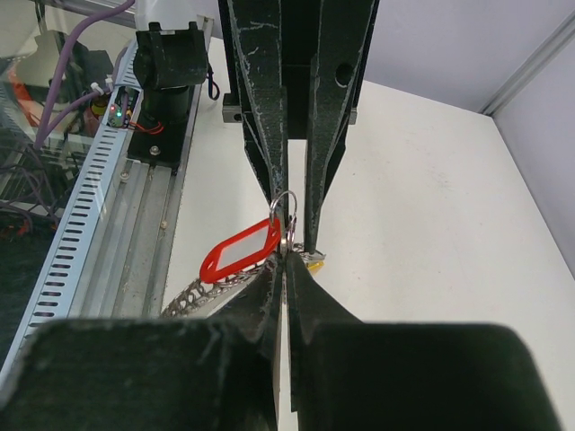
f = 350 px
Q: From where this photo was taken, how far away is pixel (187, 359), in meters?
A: 0.032
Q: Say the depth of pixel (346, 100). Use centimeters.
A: 15.1
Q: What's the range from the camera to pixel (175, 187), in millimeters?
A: 480
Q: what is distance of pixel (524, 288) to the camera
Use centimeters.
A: 57.8
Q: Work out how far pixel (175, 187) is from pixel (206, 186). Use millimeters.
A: 41
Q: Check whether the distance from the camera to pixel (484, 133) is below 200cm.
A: yep
